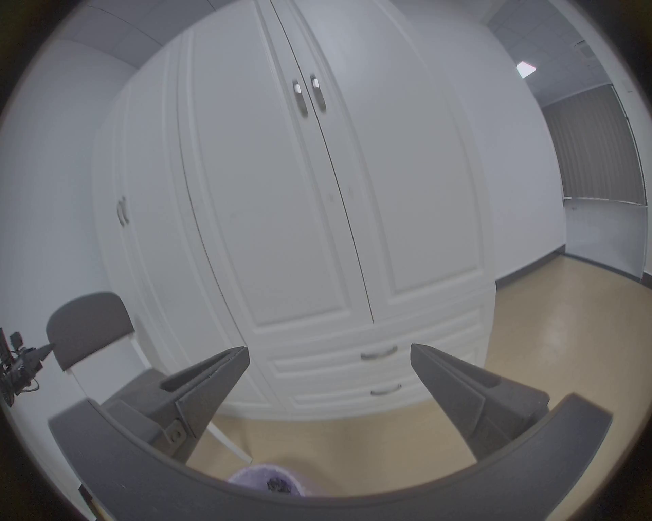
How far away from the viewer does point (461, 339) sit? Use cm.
I'd estimate 44.4 cm.
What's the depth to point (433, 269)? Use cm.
About 41.0 cm.
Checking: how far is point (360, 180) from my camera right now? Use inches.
About 14.9 in.
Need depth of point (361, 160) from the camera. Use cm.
Maybe 36.7 cm.
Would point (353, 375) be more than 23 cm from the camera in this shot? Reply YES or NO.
YES
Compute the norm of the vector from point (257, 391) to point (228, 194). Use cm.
69.1 cm or so.
